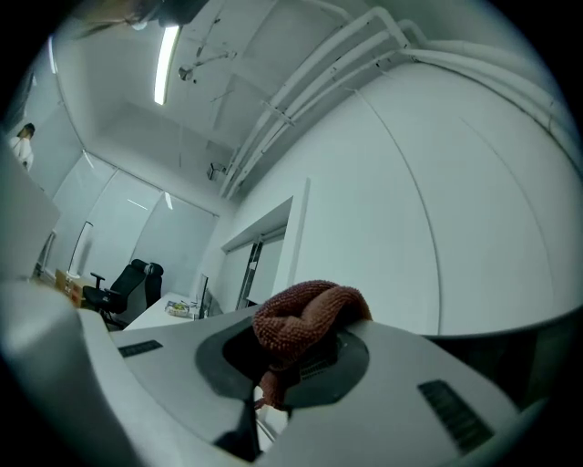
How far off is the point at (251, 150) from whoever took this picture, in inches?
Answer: The z-distance from the camera to the point at (251, 150) is 66.8 in.
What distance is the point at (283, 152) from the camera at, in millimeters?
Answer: The distance between the lens and the point at (283, 152) is 1819 mm.
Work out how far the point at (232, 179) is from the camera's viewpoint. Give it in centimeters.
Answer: The distance between the lens and the point at (232, 179) is 227.7 cm.
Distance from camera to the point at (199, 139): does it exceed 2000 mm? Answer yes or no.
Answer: yes
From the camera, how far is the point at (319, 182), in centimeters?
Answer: In this image, the depth of the point at (319, 182) is roughly 68.0 cm.
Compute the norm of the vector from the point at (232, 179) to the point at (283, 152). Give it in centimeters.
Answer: Between the point at (232, 179) and the point at (283, 152), the distance is 106.2 cm.
